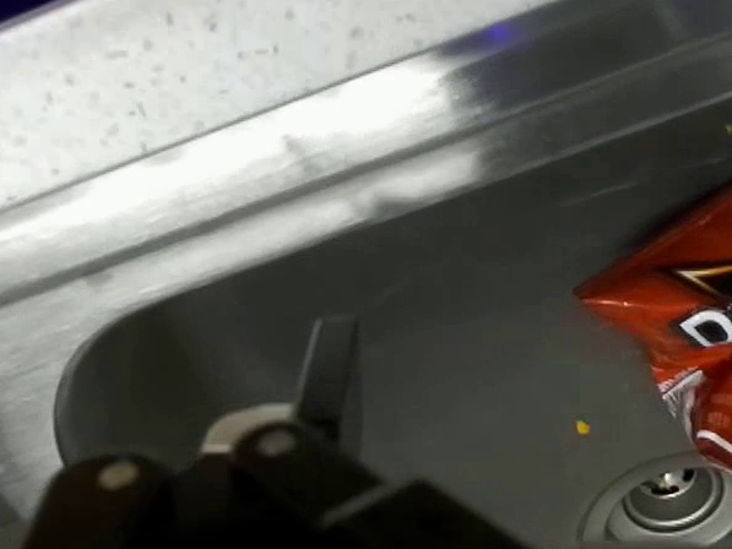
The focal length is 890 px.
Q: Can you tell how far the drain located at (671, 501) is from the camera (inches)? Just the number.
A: 18.6
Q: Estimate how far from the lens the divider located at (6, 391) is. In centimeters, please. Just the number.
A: 27.1
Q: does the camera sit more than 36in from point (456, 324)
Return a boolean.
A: False
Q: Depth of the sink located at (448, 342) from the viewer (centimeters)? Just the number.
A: 40.5
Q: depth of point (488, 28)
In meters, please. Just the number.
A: 0.211
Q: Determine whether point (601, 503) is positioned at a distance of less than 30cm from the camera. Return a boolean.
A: False
